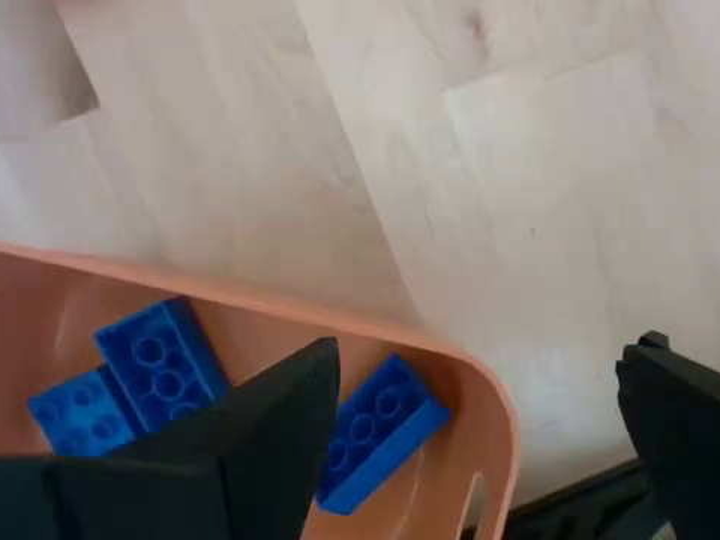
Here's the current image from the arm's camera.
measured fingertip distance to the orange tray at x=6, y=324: 19.5 cm
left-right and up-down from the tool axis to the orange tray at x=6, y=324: left 17.7 cm, down 3.0 cm
